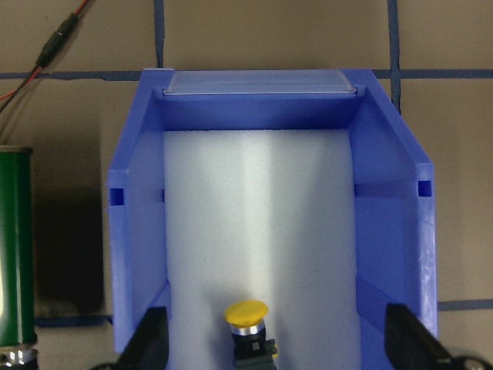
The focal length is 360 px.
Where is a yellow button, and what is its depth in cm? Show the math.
Position in the image: (245, 314)
Edge pixels: (224, 316), (267, 311)
Span in the image = sqrt((267 - 224)**2 + (316 - 311)**2) = 43 px
Actual span ~ 3.7 cm
Distance from the camera = focal length * actual span / span in the image = 360 * 3.7 / 43 = 31.0 cm
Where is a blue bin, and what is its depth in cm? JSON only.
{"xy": [322, 99], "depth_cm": 29.8}
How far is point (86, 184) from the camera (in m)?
0.351
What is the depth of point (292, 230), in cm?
33.0
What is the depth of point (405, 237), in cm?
24.4
